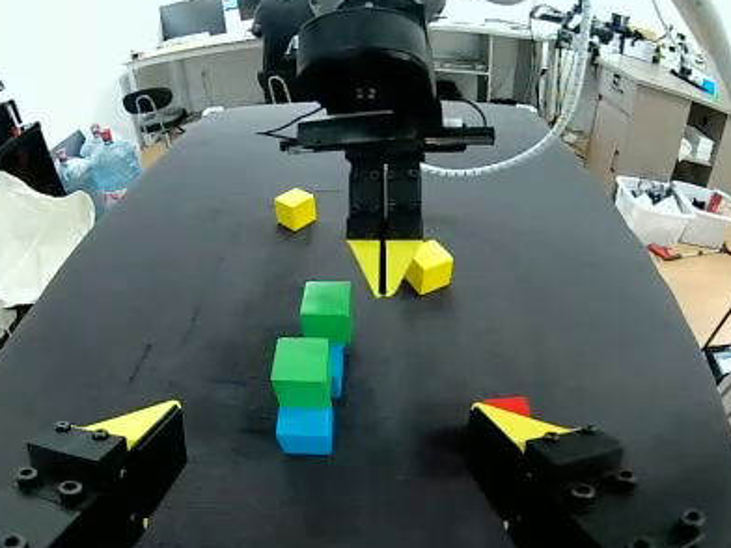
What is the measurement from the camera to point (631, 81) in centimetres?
137.3

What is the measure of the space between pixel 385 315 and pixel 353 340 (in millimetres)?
35

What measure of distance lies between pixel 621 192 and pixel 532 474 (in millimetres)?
2009

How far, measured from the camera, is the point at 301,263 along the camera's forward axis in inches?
14.45

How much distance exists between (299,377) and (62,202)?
137.2 cm

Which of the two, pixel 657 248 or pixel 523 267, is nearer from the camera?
pixel 523 267

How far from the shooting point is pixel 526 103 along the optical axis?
2.627 metres

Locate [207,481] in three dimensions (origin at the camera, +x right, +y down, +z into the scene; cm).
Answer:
(-9.6, 13.3, 20.9)

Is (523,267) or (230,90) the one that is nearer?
(523,267)

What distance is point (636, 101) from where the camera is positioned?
1391 mm

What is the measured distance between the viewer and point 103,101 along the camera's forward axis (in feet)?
6.736

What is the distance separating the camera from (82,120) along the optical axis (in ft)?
6.236

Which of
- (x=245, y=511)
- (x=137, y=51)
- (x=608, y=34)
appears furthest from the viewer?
(x=137, y=51)

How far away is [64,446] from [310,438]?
0.549 ft

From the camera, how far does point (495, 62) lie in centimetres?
248.9

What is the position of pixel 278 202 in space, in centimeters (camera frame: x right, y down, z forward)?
(-8.9, -7.4, 39.4)

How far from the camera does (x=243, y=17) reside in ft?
7.934

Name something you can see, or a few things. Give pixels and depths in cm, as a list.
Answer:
- green cubes [301, 368]: 21.0 cm
